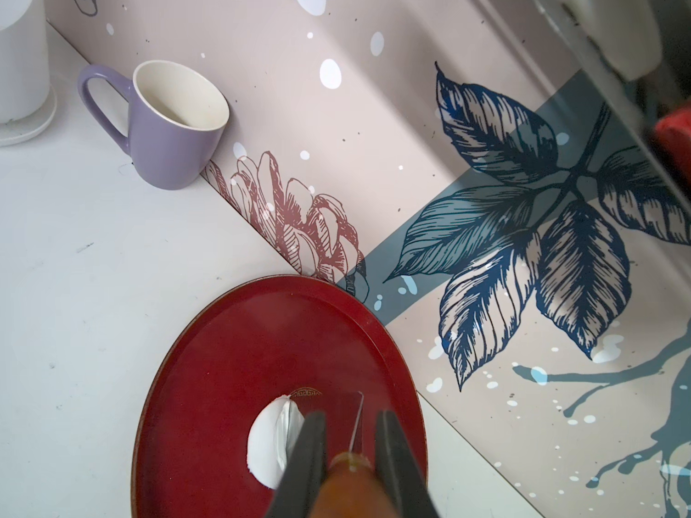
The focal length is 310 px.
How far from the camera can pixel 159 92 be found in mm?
305

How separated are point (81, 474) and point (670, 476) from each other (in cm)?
63.0

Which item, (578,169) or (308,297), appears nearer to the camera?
(578,169)

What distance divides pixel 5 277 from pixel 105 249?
65 mm

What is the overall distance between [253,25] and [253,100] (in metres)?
0.06

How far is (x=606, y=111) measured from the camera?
0.23 meters

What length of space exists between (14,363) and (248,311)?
0.17 meters

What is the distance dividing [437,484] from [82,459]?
36.8 centimetres

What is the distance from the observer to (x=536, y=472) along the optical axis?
1.531 feet

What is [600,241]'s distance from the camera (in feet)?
0.92

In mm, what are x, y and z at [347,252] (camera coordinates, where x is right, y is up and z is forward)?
(3, 8, 387)

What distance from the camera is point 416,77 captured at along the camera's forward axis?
264mm

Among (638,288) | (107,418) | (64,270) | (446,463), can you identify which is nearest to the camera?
(107,418)

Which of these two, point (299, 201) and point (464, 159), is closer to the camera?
point (464, 159)

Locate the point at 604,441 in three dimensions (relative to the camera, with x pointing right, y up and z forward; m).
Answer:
(0.338, -0.221, 0.400)

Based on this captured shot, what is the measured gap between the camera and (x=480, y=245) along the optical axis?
1.064 ft

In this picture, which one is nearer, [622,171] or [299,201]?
[622,171]

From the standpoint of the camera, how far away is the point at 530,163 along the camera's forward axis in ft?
0.87

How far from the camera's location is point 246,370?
31.3 centimetres

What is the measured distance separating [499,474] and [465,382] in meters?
0.16

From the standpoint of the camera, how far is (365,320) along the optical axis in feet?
1.38

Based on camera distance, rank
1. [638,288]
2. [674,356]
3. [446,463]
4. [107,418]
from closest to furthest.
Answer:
1. [107,418]
2. [638,288]
3. [674,356]
4. [446,463]

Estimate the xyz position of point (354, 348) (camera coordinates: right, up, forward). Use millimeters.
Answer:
(12, -109, 406)
